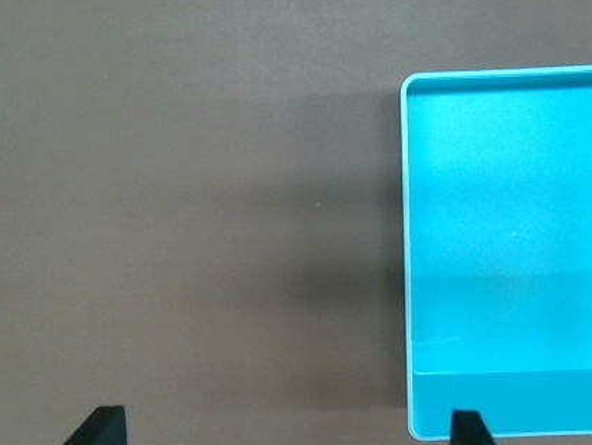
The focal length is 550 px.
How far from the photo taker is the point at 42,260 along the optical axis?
1.934 feet

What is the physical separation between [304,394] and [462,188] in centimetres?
27.6

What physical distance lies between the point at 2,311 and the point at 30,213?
4.61 inches

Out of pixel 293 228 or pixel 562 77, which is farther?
pixel 293 228

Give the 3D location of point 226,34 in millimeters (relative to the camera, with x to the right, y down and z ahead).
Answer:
(-65, -176, 521)

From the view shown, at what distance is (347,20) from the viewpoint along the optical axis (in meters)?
0.509

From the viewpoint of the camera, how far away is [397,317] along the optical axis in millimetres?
569

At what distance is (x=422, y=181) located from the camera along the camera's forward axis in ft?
1.758

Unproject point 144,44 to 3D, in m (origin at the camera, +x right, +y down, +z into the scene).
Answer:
(-0.142, -0.168, 0.530)

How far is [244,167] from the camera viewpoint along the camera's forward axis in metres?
0.548

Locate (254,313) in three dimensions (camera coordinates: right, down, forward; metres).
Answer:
(-0.043, 0.095, 0.582)

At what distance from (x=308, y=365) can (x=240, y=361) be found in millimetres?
73

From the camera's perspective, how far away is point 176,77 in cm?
53.5

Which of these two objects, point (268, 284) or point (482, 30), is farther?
point (268, 284)

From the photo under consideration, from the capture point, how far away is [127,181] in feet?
1.843

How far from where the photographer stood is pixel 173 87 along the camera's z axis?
537 millimetres

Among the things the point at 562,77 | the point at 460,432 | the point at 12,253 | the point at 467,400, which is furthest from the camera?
the point at 12,253

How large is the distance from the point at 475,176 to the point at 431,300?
0.441 feet

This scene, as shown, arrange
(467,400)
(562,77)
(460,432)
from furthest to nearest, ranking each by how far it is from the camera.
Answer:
(467,400) > (562,77) > (460,432)

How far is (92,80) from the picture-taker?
0.543 metres

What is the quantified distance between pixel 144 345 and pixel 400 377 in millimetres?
276

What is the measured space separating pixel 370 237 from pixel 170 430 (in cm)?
31.2

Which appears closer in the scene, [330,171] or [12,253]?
[330,171]
